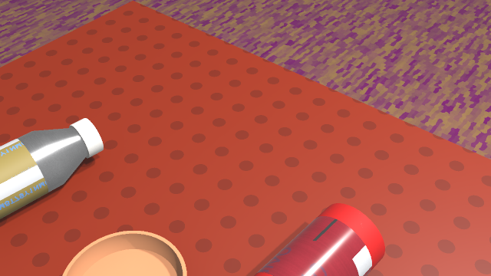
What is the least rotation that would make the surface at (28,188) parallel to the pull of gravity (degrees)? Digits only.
9
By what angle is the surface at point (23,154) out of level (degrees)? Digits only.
22
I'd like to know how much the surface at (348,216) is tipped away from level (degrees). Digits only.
4
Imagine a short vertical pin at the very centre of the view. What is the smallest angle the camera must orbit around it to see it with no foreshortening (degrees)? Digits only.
43
